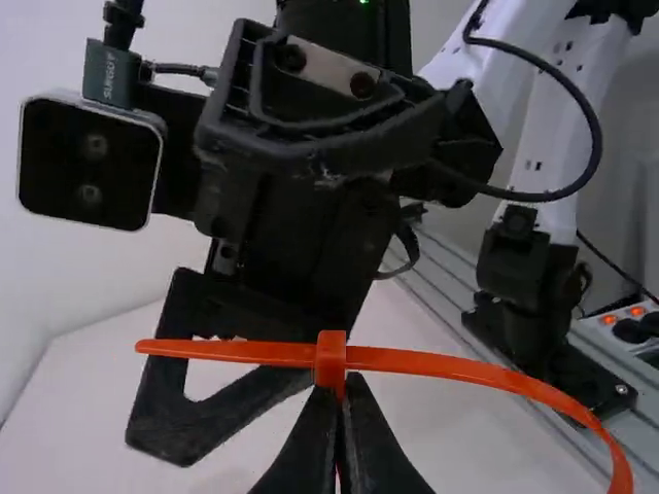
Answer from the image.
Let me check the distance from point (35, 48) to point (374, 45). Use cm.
71.9
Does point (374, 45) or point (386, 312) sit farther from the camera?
point (386, 312)
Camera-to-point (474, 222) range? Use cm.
93.4
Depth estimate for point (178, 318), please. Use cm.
13.2
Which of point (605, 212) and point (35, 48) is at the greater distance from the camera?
point (605, 212)
